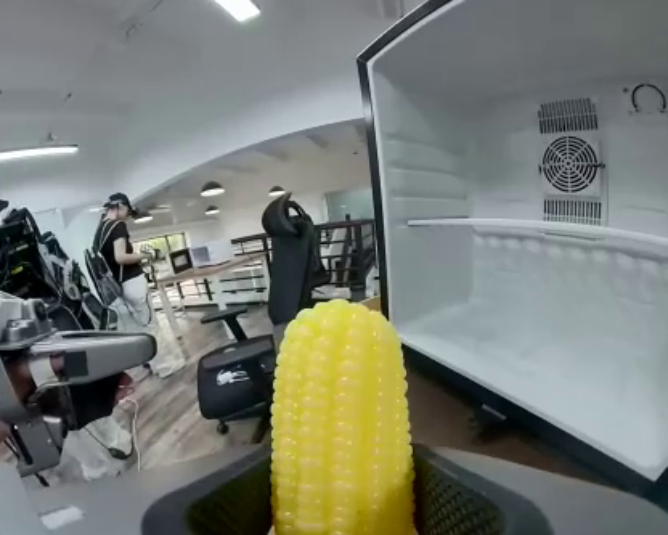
The yellow corn cob at (341, 494) and pixel (215, 163) differ in depth, and the closer of them is the yellow corn cob at (341, 494).
Pixel (501, 240) sits 38.7 cm from the camera.
The z-distance from the camera to pixel (167, 198) is 446.3 cm.
From the lens, pixel (546, 285) is about 31.9 cm away.
